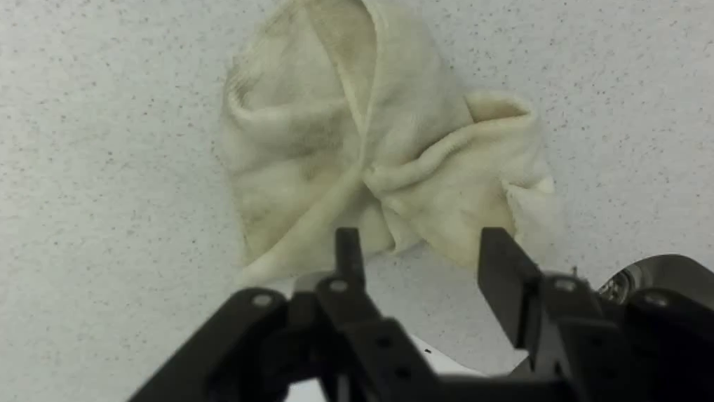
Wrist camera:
From the camera, how far is the cloth at (391, 144)? Answer in a sentence.

The depth is 26.0 centimeters.

Along the viewing direction, how far away is the counter at (48, 186)? Answer in a sentence.

The counter at (48, 186) sits about 28.6 centimeters away.

between the spot at (433, 96) and the sink at (686, 277) which is further from camera
Answer in a sentence.

It's the sink at (686, 277).

Find the distance between the spot at (499, 260) and the camera. Answer in a sentence.

The camera is 15.4 centimeters from the spot at (499, 260).

Measure the counter at (48, 186) to the spot at (433, 96), straight line. Tell me briefly.

Approximately 22.1 centimeters.

Identify the one closer to the camera: the spot at (649, 31) or the spot at (550, 388). Answer in a sentence.

It looks like the spot at (550, 388) is nearer.

For the spot at (77, 57) and the spot at (36, 323), which is farther from the camera? Tell me briefly.

Looks like the spot at (36, 323).

Could you estimate how far the spot at (226, 116) is from the camera? Tell me briefly.

Around 27.7 centimeters.

